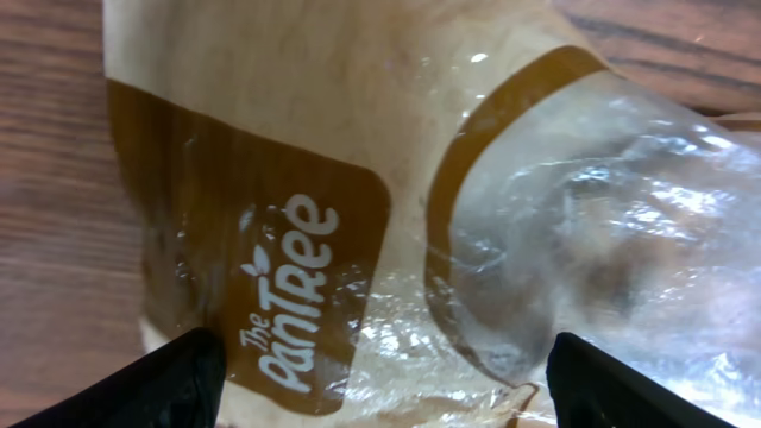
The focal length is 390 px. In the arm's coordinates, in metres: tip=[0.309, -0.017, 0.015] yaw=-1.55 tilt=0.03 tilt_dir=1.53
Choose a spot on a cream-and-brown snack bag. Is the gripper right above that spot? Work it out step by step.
Cream-and-brown snack bag: at (281, 132)
Going straight down, the gripper lands at: (378, 351)
Gap right in the image ≈ -0.020 m
Gap up in the image ≈ 0.052 m
Image right, in the arm's axes = (cos(yaw), sin(yaw)) = (cos(-1.55), sin(-1.55)) = (0.021, -1.000)
Image up, in the arm's axes = (-sin(yaw), cos(yaw)) = (1.000, 0.021)
Move = gap right × image right + gap up × image up = -0.020 × (0.021, -1.000) + 0.052 × (1.000, 0.021) = (0.052, 0.021) m
Target = tip + move = (0.309, -0.017) + (0.052, 0.021) = (0.361, 0.004) m
Distance to move = √(0.052² + 0.021²) = 0.056 m
Lined up (within 0.02 m)? 0.056 ≥ 0.02, so no
